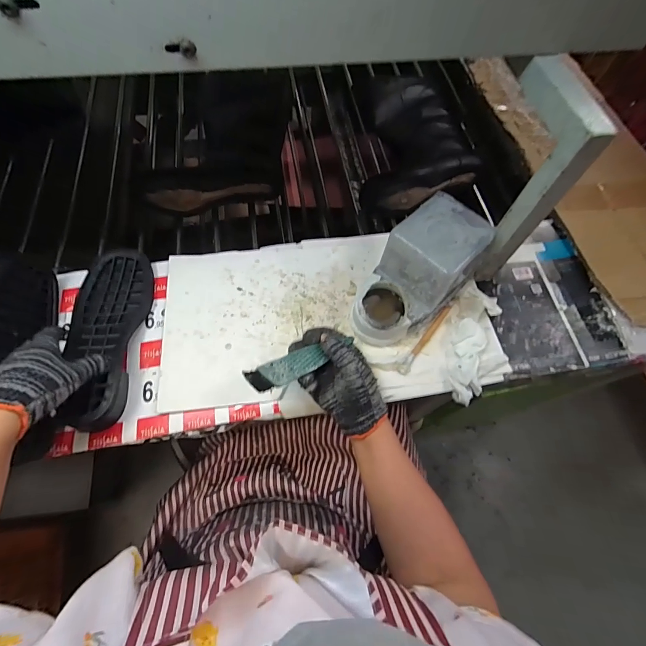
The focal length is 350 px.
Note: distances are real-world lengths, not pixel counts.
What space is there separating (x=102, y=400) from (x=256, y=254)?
28.6 centimetres

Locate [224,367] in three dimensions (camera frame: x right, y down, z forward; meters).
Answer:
(-0.131, 0.059, 0.466)

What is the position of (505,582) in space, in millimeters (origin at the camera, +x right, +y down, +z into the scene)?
(552, 785, 1060)

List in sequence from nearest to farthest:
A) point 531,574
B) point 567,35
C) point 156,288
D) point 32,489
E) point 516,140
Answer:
point 567,35 → point 156,288 → point 516,140 → point 32,489 → point 531,574

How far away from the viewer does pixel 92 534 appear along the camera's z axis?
1075 mm

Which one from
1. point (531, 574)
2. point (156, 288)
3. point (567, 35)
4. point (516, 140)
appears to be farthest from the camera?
point (531, 574)

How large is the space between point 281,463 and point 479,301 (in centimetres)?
39.4

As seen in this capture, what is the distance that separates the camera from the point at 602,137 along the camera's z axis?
0.33 m

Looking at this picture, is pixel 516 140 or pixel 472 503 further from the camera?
pixel 472 503

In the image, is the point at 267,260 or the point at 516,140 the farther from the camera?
the point at 516,140

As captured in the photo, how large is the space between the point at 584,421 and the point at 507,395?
228 mm

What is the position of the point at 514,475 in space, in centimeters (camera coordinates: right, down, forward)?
(63.6, 50.7, 116.7)

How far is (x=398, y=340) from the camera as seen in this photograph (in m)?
0.50

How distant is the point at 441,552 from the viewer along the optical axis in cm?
35.1

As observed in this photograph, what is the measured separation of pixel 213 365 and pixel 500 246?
0.42 meters

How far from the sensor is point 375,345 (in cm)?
49.5

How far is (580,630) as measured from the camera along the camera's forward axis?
95.7 cm

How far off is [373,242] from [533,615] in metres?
1.19

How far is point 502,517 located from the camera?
3.619ft

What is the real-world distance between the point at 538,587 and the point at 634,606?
48.1cm

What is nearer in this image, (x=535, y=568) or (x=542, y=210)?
(x=542, y=210)

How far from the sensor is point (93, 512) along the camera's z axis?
1091 millimetres

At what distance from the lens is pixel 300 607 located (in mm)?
238
